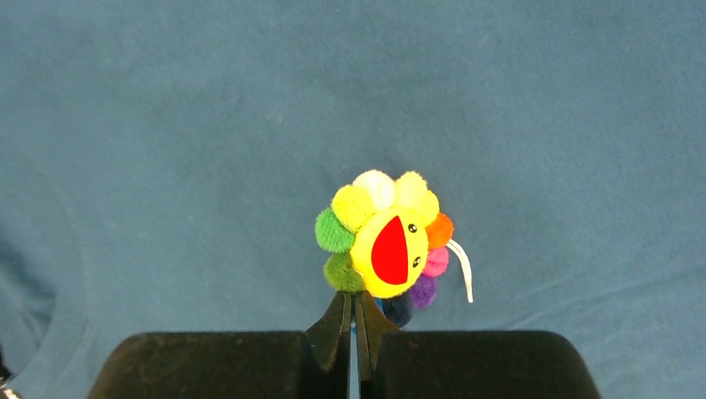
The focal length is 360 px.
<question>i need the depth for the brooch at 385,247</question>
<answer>13.5 centimeters.</answer>
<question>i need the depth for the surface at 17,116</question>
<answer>18.1 centimeters.</answer>
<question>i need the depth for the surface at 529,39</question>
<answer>15.1 centimeters.</answer>
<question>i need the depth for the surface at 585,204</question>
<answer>16.5 centimeters.</answer>
